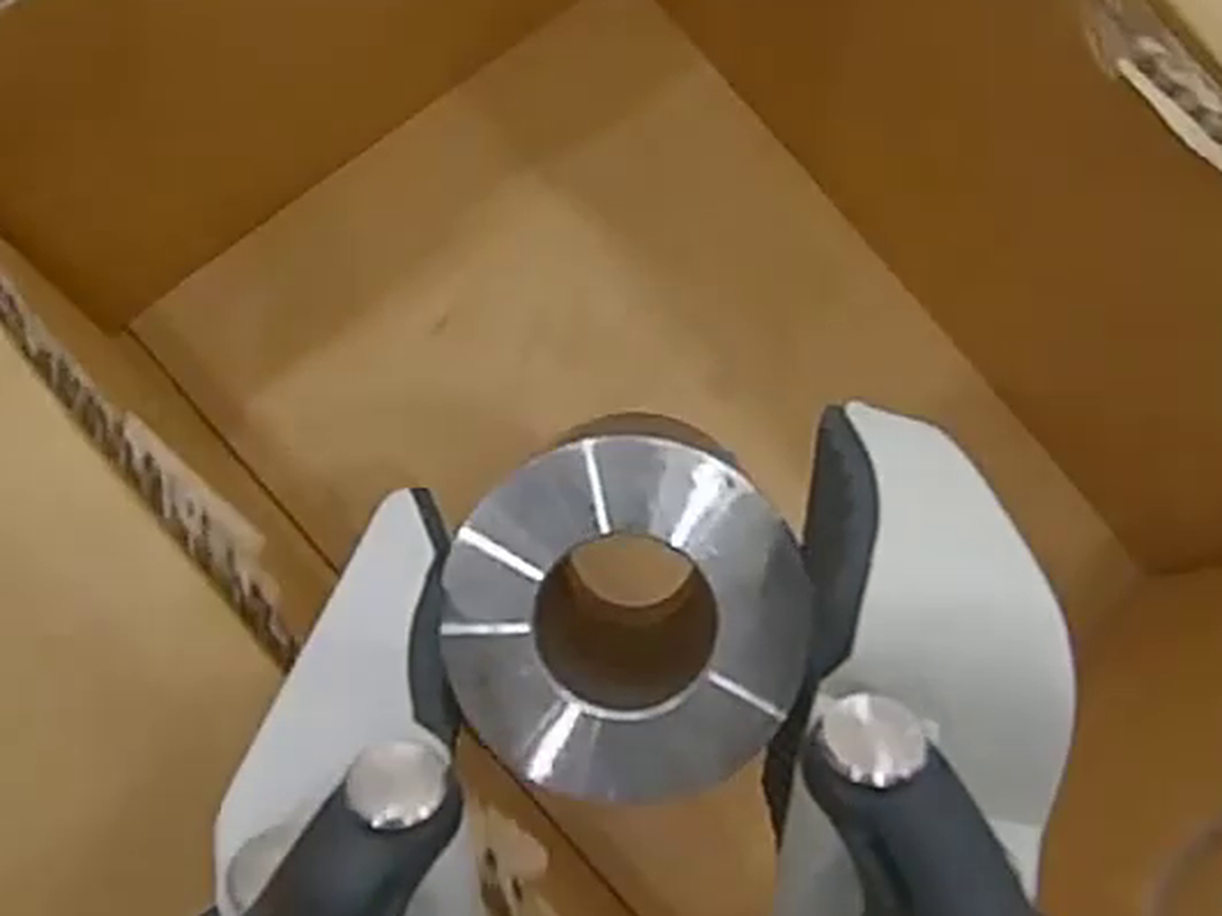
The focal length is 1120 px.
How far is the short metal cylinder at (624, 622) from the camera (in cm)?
11.3
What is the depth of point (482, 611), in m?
0.110
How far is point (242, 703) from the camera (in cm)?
18.7
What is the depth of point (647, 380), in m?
0.374
